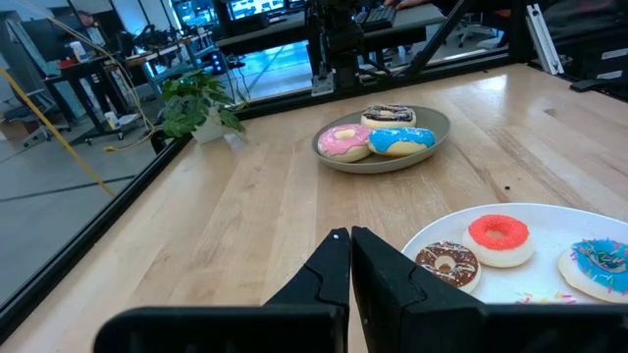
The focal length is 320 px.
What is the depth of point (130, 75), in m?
3.590
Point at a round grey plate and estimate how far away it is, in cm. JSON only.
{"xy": [433, 121], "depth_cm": 46.1}
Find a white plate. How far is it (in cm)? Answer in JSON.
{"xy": [559, 225], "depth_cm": 25.4}
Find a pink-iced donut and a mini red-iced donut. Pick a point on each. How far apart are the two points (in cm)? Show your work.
Pink-iced donut: at (343, 141), depth ≈ 42.8 cm
Mini red-iced donut: at (496, 236), depth ≈ 24.8 cm
Difference in the image plane ≈ 14.2 cm
Depth difference = 42.8 − 24.8 = 18.0 cm
Distance = √(difference in the image plane² + depth difference²) = √(14.2² + 18.0²) = 22.9 cm
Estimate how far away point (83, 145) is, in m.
3.769
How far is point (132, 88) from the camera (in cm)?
343.6
